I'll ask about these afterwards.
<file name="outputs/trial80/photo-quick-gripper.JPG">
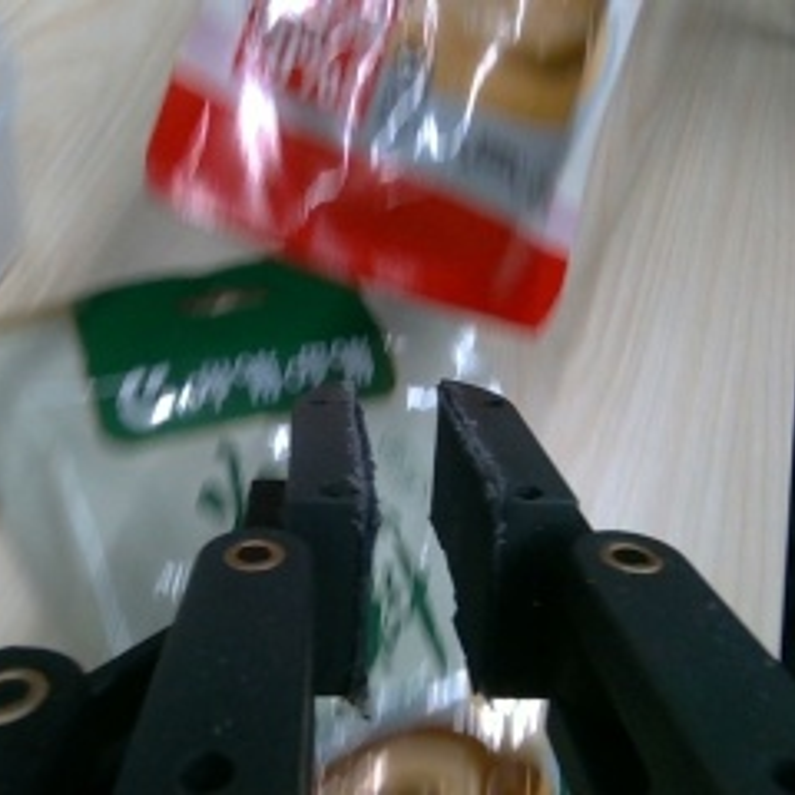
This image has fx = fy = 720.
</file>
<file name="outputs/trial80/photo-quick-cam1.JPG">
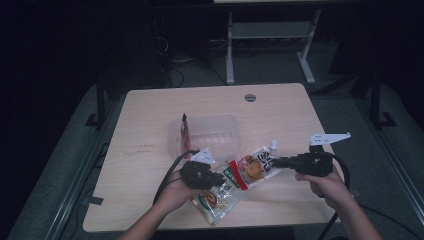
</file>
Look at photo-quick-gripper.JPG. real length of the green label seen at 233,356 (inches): 2.8
